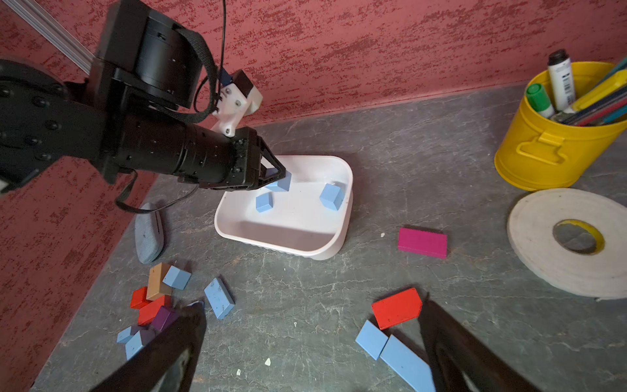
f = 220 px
If a crop box centered on the blue cube near (220, 301) were slid until it was centered on the tape roll, would it slide left or right?
=> Right.
If I poke the left side of the blue cube near (220, 301), as seen in the image, does it move closer to the tape roll?
=> Yes.
Viewed upside down, would the tape roll look higher in the photo than the blue cube near (220, 301)?
=> No.
Which half of the photo would you search to find the magenta brick near (416, 241), left or right?
=> Right.
Would a small leftward step of the gripper, as seen by the wrist camera, shrink its side-to-side gap to the magenta brick near (416, 241)?
=> No.
